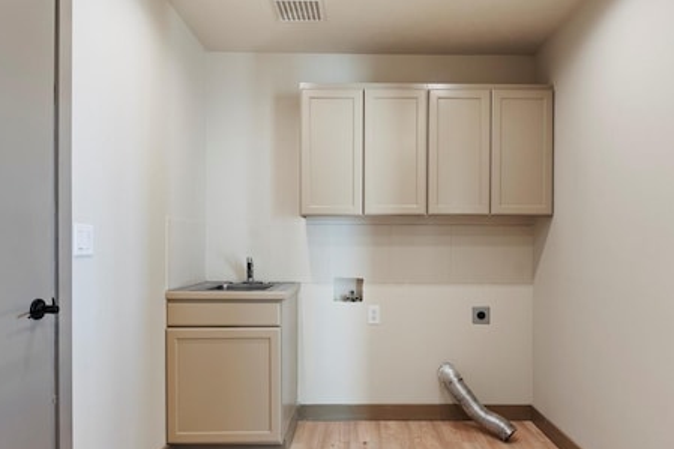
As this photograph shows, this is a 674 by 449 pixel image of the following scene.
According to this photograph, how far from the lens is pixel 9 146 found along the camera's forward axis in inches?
55.0

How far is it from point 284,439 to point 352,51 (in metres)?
2.46

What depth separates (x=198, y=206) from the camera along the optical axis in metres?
2.96

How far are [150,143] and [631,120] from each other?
2239 mm

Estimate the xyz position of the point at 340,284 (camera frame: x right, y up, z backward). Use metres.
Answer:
(0.03, -0.42, -3.06)

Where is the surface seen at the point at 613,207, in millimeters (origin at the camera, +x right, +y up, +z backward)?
(1276, 75, -1987)

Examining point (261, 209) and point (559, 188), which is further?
point (261, 209)

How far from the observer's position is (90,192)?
1.78 meters

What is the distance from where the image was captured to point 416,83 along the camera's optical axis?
302cm

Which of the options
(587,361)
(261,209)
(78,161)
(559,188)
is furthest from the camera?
(261,209)

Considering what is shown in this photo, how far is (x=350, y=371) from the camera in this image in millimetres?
3000

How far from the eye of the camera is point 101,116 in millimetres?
1865

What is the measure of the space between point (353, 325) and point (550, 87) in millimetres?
1962

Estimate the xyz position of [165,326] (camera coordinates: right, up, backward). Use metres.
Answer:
(-0.91, -0.55, -2.43)

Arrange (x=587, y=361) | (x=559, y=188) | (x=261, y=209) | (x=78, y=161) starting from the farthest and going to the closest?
1. (x=261, y=209)
2. (x=559, y=188)
3. (x=587, y=361)
4. (x=78, y=161)

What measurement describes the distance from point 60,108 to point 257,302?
127 centimetres

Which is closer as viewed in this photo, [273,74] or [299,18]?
[299,18]

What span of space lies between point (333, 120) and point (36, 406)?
2019 mm

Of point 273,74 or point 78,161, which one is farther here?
point 273,74

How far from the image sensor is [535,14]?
2510 mm

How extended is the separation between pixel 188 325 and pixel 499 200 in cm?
195

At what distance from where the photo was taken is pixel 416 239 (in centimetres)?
302

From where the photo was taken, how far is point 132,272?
209cm
